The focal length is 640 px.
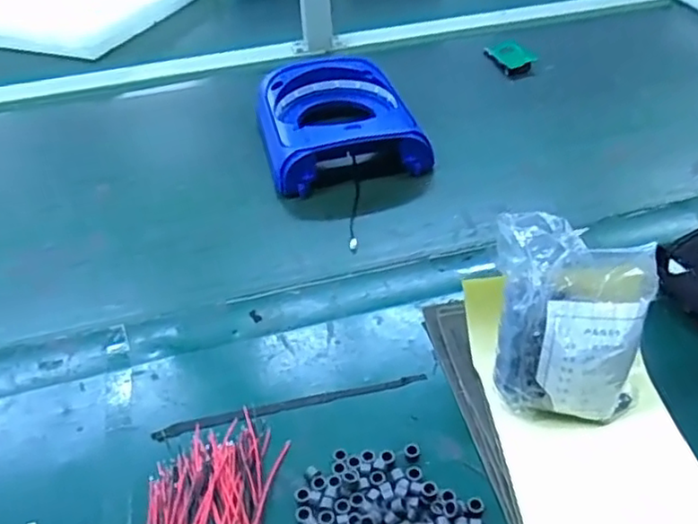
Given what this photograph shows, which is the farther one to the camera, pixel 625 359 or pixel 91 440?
pixel 91 440

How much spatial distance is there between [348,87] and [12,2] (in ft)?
1.975

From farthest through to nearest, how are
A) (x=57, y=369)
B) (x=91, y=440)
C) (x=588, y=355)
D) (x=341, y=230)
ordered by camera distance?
1. (x=341, y=230)
2. (x=57, y=369)
3. (x=91, y=440)
4. (x=588, y=355)

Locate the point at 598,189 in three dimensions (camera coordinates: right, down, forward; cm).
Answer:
(25.9, -7.5, 66.5)

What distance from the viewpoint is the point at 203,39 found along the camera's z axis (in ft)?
3.704

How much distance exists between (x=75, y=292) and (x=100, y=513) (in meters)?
0.234

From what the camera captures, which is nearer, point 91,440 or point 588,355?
point 588,355

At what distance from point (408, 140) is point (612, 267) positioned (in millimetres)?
324

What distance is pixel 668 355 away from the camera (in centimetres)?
47.3

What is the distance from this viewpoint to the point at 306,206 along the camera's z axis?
668mm

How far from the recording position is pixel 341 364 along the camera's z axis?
19.51 inches

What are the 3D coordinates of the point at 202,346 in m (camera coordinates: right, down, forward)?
(-0.118, 0.068, 0.516)

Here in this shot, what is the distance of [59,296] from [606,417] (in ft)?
1.527

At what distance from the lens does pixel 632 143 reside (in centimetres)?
74.0

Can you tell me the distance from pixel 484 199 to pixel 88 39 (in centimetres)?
64.5

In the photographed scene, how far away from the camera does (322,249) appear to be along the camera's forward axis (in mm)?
610

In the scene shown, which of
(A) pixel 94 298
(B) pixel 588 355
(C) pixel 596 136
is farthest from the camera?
(C) pixel 596 136

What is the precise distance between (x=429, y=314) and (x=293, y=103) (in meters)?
0.347

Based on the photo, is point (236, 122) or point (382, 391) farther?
point (236, 122)

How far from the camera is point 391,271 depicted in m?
0.580

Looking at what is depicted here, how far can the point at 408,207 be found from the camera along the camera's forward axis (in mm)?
663

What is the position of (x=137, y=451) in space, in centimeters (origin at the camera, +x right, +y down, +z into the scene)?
(-14.6, 13.1, 44.4)

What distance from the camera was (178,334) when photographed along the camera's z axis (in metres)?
0.529
